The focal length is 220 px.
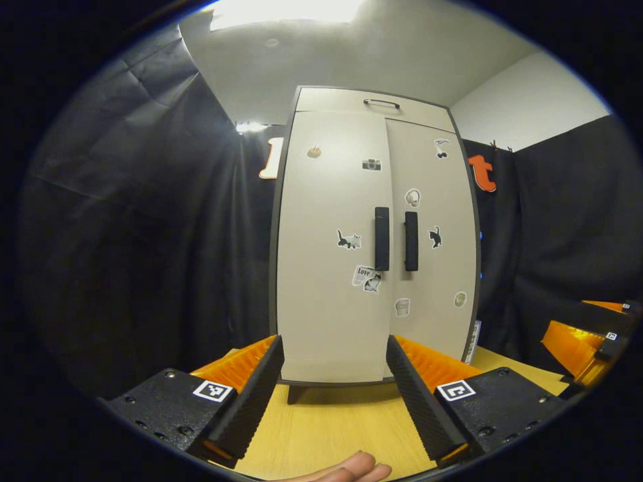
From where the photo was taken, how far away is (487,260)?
94.7 centimetres

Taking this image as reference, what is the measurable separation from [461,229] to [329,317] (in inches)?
15.39

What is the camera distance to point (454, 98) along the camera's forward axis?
133.1 cm

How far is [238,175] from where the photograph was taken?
107.0cm

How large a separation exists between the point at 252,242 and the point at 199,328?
1.797 ft

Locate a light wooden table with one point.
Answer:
[335, 428]

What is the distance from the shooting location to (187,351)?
0.572m

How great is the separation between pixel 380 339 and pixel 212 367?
1.295 ft

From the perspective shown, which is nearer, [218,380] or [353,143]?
[218,380]

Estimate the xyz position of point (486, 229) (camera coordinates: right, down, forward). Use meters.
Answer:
(0.924, -0.079, 0.939)

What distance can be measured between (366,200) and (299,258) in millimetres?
190

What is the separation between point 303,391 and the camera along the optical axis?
47.9cm

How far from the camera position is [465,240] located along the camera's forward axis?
1.460 ft

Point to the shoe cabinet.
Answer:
[376,241]

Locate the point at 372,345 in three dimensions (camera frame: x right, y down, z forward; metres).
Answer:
(0.106, 0.252, 0.396)

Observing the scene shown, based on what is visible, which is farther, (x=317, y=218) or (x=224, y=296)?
(x=224, y=296)

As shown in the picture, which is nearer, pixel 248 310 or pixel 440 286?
pixel 440 286

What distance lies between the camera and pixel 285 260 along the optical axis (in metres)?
0.420

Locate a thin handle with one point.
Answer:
[381,102]

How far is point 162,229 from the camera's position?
530 mm
